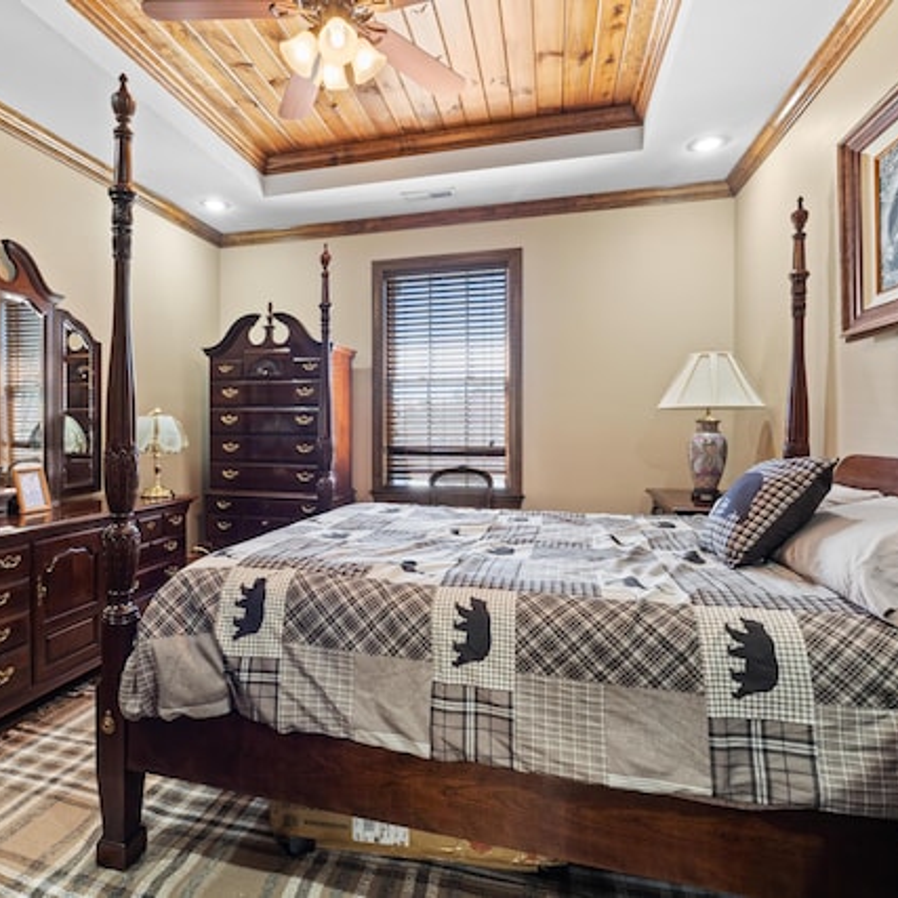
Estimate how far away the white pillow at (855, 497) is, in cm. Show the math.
Opposite edges: (818, 508), (885, 496)
Actual span: about 21.1 cm
Apparent span = sqrt((885 - 818)^2 + (508 - 496)^2) = 68 px
Focal length: about 600 px
Distance = focal length * actual span / apparent span = 600 * 21.1 / 68 = 186.2 cm
